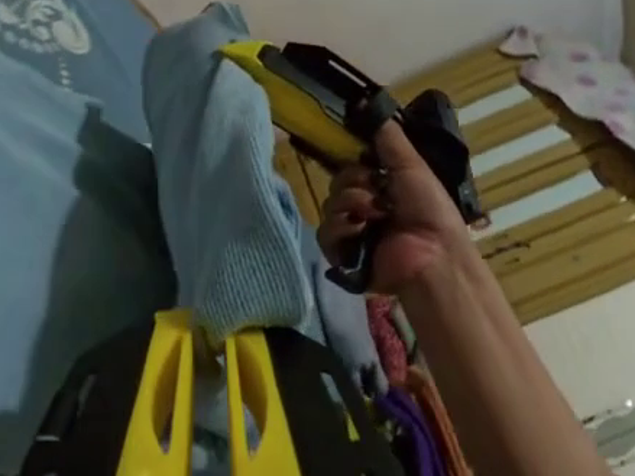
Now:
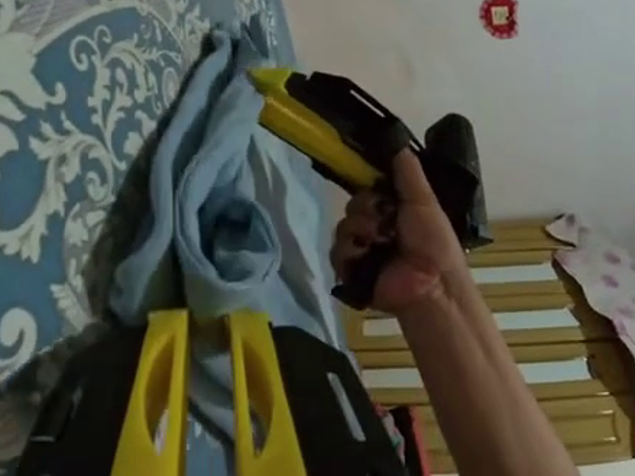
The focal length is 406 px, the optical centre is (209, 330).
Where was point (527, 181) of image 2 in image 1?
[461, 9]
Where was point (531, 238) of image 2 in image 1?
[489, 63]
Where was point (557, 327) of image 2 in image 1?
[550, 147]
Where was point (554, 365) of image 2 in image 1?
[560, 186]
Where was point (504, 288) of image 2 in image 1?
[482, 124]
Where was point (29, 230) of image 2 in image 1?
out of view
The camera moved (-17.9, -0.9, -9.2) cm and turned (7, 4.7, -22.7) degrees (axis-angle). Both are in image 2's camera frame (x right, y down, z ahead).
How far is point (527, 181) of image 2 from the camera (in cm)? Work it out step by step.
Same point in image 1: (461, 9)
Lens distortion: too large to triangulate
Depth ≈ 222.8 cm
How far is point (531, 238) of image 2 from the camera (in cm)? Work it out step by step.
Same point in image 1: (489, 63)
Lens distortion: too large to triangulate
Depth ≈ 234.0 cm
